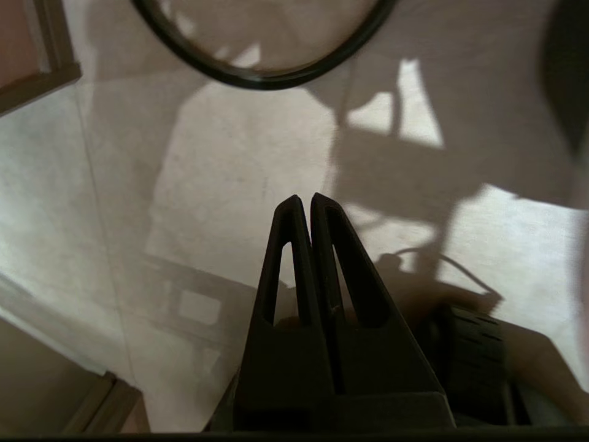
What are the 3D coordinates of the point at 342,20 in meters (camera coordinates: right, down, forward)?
(0.040, -0.173, 0.348)

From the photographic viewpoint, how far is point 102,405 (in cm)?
80.7

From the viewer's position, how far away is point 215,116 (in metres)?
0.435

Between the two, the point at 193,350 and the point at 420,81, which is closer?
the point at 420,81

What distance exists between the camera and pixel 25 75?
1.290 feet

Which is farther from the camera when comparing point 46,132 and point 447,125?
point 46,132

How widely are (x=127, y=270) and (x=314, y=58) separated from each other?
1.422 feet

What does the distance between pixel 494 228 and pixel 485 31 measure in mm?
193

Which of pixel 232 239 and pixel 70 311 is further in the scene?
pixel 70 311

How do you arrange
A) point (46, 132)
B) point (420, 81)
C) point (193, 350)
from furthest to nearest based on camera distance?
1. point (193, 350)
2. point (46, 132)
3. point (420, 81)

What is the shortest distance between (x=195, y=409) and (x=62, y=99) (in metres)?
0.633

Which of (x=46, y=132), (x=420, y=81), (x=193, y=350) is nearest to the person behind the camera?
(x=420, y=81)

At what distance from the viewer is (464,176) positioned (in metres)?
0.402

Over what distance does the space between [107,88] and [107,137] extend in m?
0.062

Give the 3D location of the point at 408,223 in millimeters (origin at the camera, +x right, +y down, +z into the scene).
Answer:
(123, 3, 446)

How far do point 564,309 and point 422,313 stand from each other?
0.150 m

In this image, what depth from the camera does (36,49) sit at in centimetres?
39.9

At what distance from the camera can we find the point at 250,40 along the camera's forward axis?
1.247 ft

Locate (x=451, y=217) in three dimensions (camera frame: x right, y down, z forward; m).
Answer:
(0.163, -0.004, 0.430)

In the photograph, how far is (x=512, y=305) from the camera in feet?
1.551

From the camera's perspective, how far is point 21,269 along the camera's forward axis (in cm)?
68.4

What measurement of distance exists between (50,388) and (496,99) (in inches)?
36.77

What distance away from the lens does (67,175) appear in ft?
1.749
